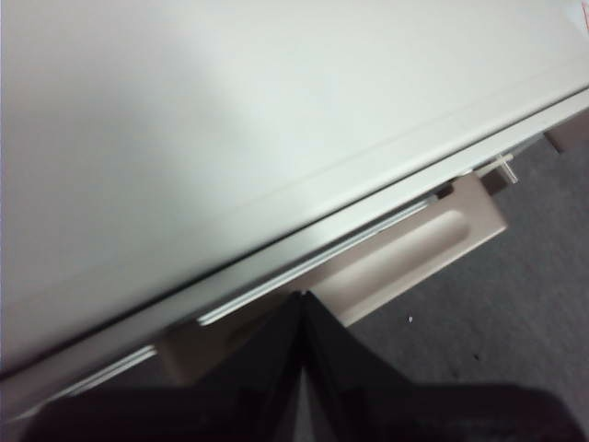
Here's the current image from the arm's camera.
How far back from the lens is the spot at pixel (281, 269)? 110 millimeters.
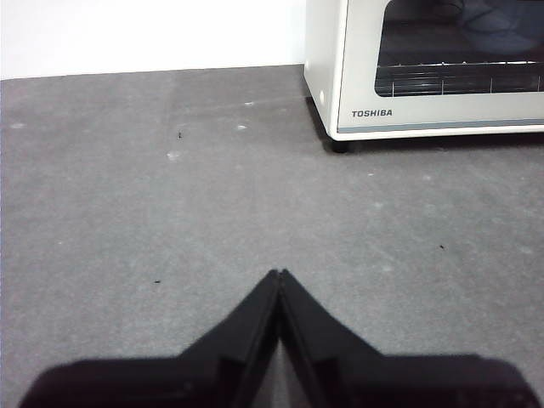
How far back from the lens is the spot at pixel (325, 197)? 355 millimeters.
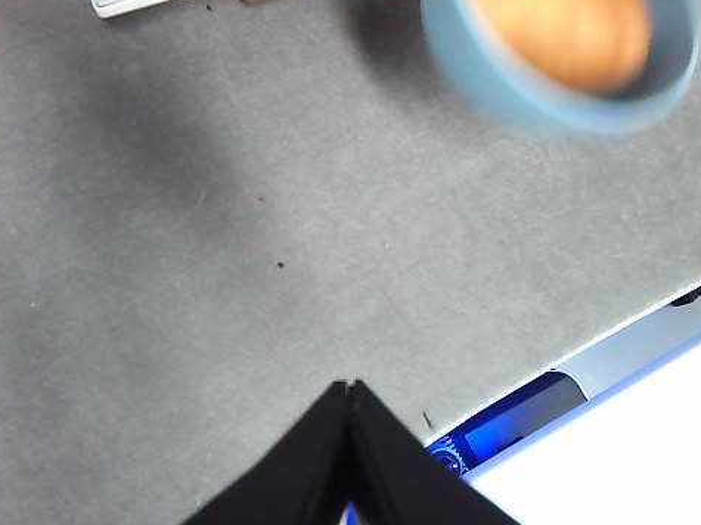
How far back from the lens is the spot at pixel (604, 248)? 372 millimeters.
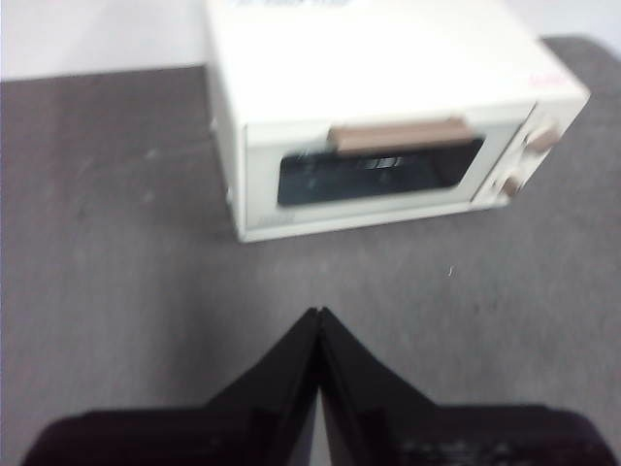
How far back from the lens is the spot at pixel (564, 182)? 665 millimeters.
